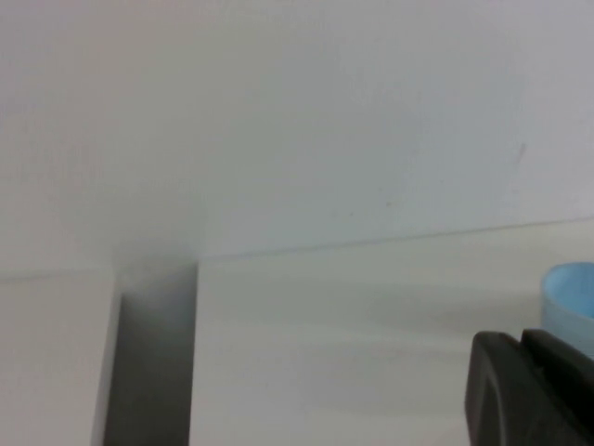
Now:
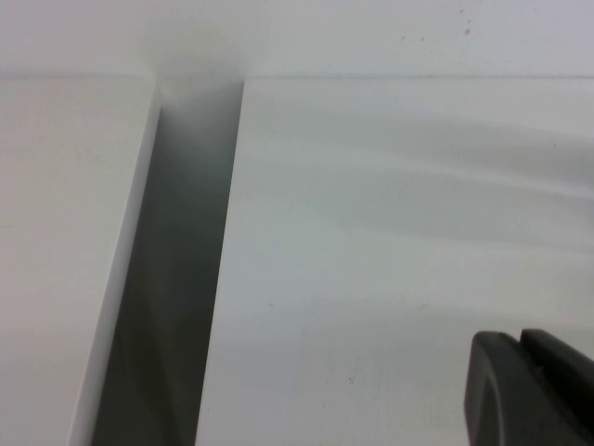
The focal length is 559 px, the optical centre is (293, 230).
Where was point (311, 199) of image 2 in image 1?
[268, 380]
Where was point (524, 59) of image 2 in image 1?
[442, 215]
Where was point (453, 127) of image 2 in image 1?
[389, 288]
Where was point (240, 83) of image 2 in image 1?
[195, 264]
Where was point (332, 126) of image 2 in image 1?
[282, 299]
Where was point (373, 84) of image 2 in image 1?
[314, 250]
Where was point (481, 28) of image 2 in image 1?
[400, 195]
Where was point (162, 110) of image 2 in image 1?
[123, 295]
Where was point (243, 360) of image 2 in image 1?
out of view
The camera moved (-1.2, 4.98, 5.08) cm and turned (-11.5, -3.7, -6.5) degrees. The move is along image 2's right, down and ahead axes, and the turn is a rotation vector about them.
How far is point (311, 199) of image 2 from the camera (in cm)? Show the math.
Match in image 1: (268, 380)
Lens distortion: small
Corrected for the turn = (268, 380) rotated by (11.5, 3.7, 6.5) degrees = (294, 263)
Disparity in y = 263 - 199 = 64 px
Pixels from centre = 263 - 230 = 33 px
Depth = (focal length × move down - pixels from centre × move ahead) / disparity = (559 × 4.98 - 33 × 5.08) / 64 = (2783.82 - 167.64) / 64 = 2616.18 / 64 = 40.9 cm
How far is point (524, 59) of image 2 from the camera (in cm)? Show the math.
Match in image 1: (442, 215)
Lens distortion: small
Corrected for the turn = (442, 215) rotated by (11.5, 3.7, 6.5) degrees = (493, 119)
Disparity in y = 119 - 59 = 60 px
Pixels from centre = 119 - 230 = -111 px
Depth = (focal length × move down - pixels from centre × move ahead) / disparity = (559 × 4.98 - (-111) × 5.08) / 60 = (2783.82 - (-563.88)) / 60 = 3347.7 / 60 = 55.8 cm
